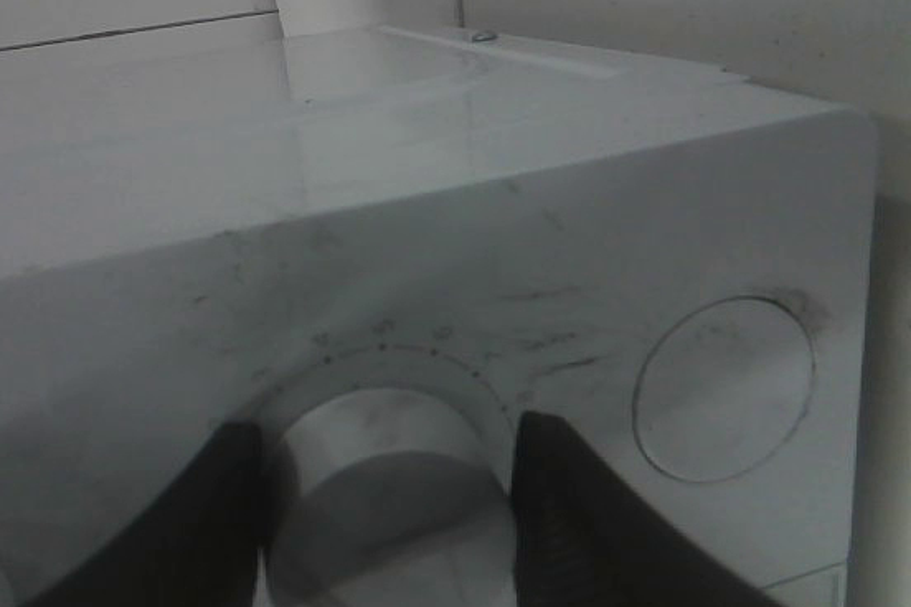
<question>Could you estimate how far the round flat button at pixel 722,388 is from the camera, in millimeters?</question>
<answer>The round flat button at pixel 722,388 sits about 144 mm away.</answer>
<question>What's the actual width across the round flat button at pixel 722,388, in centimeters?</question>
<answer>Approximately 3.5 cm.</answer>
